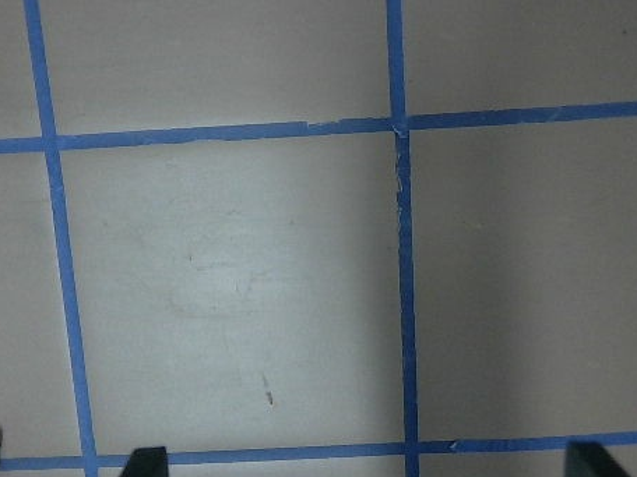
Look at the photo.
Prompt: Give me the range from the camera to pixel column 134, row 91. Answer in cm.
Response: About 43.3 cm from the camera.

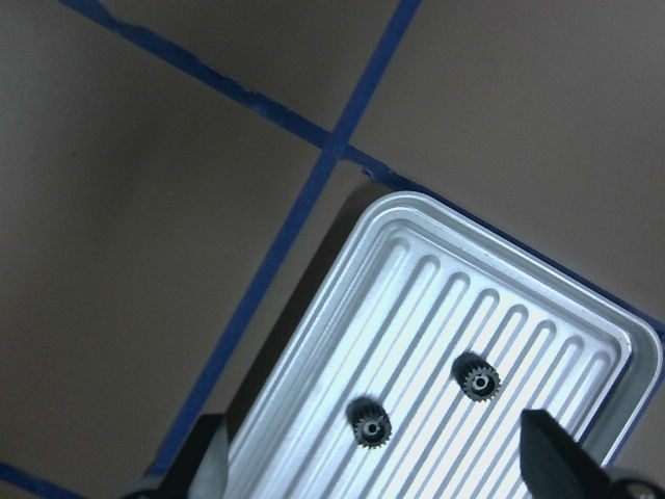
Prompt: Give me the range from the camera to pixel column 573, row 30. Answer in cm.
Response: About 26.5 cm from the camera.

